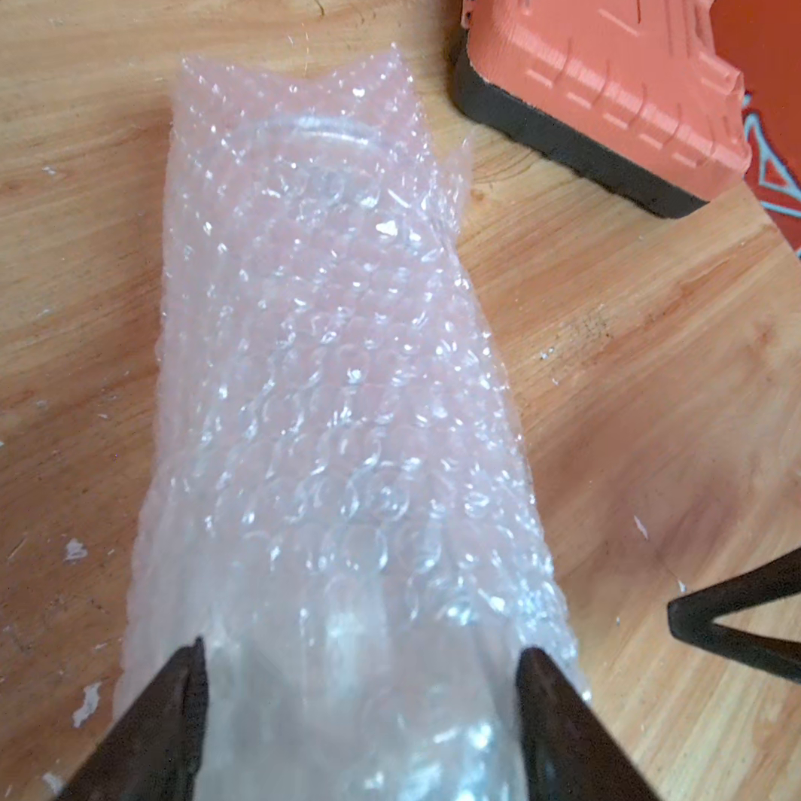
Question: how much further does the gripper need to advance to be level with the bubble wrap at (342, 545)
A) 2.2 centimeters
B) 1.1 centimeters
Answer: A

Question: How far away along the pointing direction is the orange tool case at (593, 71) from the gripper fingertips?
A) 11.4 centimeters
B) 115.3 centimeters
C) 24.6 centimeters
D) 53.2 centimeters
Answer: C

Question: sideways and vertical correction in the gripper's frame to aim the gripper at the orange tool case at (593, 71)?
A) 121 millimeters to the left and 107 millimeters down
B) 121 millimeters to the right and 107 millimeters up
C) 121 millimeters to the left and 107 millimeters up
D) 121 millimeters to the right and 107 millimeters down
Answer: B

